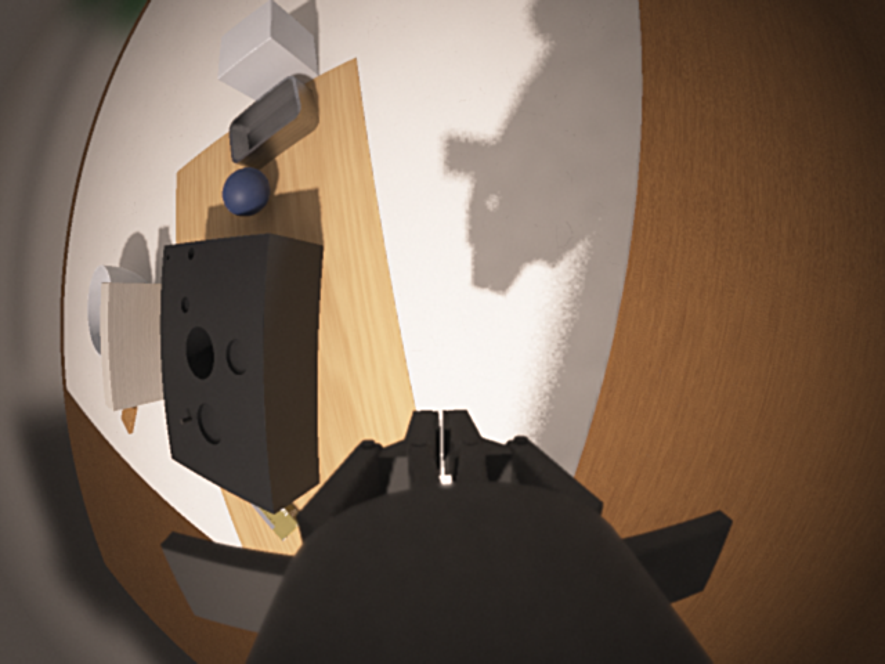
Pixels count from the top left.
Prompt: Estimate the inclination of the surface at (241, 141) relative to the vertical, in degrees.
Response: 2 degrees

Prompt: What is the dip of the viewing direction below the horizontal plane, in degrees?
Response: 72 degrees

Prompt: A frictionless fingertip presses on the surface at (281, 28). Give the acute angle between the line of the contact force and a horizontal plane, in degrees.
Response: 0 degrees

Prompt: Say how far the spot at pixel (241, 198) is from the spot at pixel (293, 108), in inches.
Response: 3.9 inches

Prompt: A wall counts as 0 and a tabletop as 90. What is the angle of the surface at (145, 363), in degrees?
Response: 0 degrees

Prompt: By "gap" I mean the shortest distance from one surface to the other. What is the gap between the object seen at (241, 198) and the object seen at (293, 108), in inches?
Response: 0.4 inches

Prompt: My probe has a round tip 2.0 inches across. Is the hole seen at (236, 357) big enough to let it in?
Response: no

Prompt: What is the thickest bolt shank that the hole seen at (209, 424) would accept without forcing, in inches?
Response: 1.3 inches

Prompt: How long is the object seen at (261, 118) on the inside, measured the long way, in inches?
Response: 3.0 inches

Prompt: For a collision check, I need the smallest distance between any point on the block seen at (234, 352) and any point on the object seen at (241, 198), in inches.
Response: 1.0 inches

